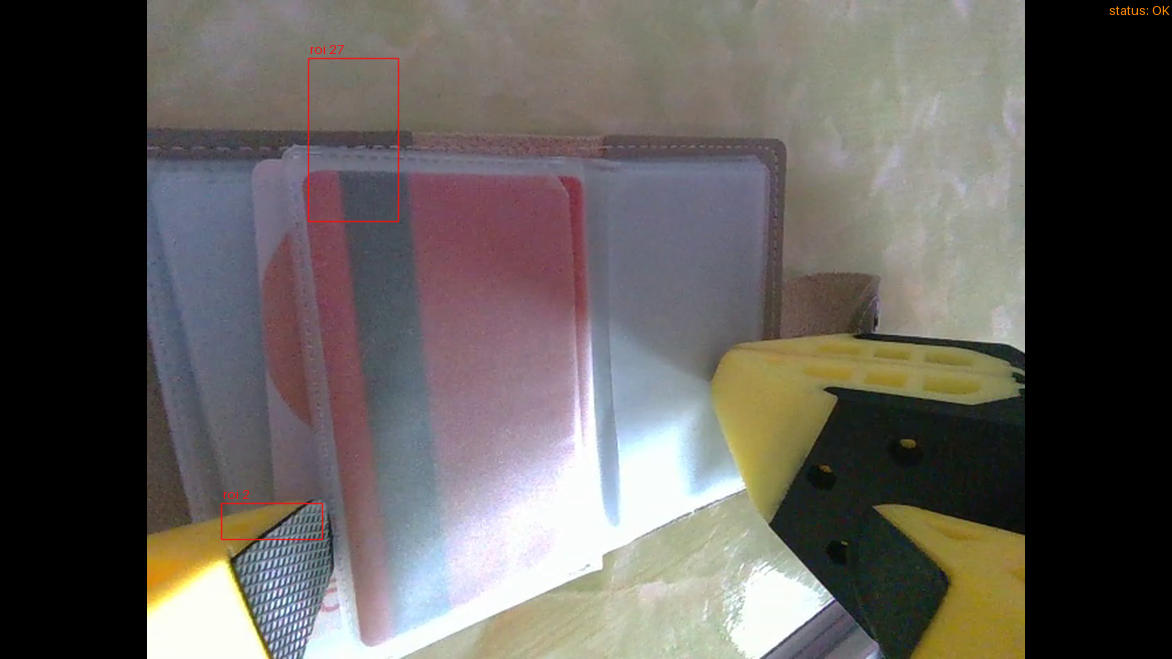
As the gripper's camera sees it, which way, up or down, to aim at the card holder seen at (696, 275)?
Camera frame says up.
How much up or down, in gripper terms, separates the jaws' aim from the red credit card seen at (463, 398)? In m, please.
You need 0.009 m up.
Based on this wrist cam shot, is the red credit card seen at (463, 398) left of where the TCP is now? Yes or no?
yes
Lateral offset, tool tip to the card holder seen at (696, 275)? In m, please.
From here, 0.026 m right.
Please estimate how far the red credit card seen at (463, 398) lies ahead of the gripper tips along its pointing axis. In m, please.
0.016 m in the pointing direction.
